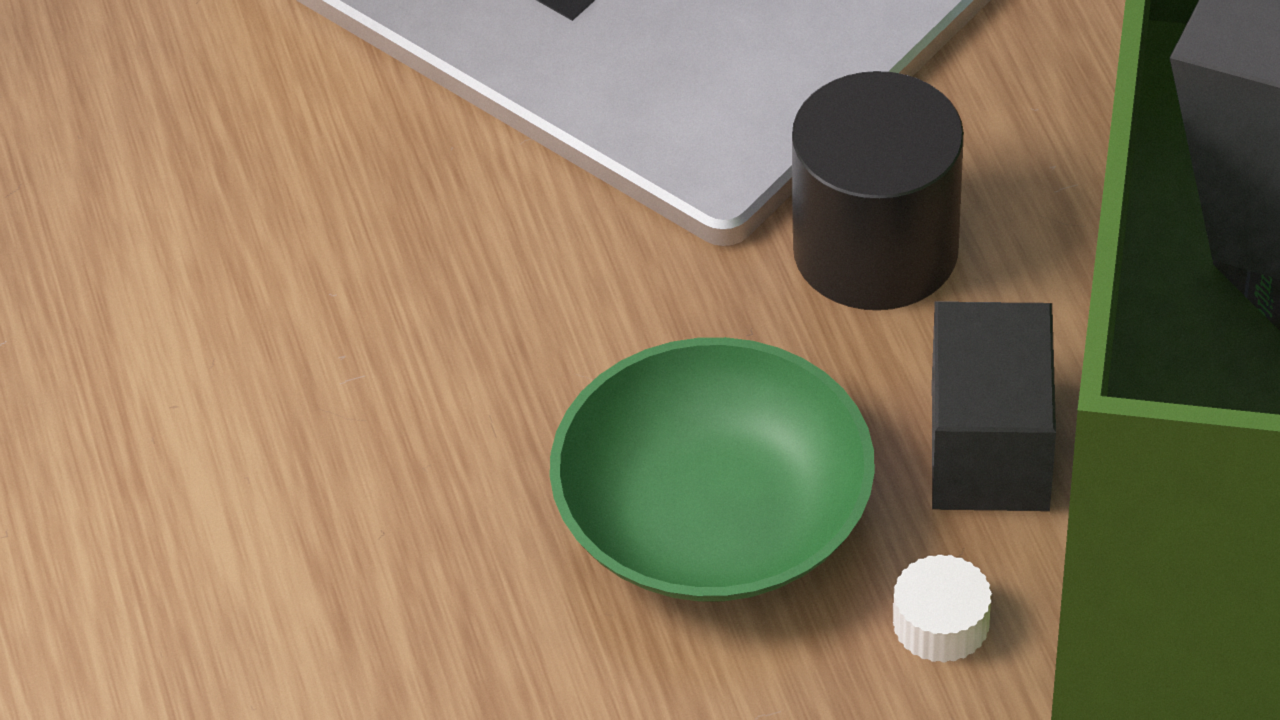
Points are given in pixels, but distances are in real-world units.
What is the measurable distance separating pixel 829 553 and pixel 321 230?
21.5cm

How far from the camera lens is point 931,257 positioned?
114.4 cm

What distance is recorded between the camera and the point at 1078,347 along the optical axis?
1144mm

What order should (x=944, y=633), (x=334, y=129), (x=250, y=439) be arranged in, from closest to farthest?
(x=944, y=633), (x=250, y=439), (x=334, y=129)

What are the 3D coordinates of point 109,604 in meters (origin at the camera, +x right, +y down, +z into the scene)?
(-0.154, 0.071, 1.097)

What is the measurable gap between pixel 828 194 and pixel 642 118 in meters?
0.10

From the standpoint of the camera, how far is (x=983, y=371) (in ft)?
3.57

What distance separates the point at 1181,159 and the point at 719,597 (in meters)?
0.23

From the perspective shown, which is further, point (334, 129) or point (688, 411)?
point (334, 129)

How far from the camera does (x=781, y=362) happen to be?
3.658ft

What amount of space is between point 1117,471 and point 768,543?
187mm

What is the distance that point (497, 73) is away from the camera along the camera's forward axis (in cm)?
120.8

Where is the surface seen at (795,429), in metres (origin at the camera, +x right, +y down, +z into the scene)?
(0.046, 0.021, 1.116)

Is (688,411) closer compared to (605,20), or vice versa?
(688,411)

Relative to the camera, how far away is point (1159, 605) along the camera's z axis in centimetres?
97.0

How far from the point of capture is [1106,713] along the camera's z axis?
1012 millimetres

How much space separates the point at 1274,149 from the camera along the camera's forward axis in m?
0.98
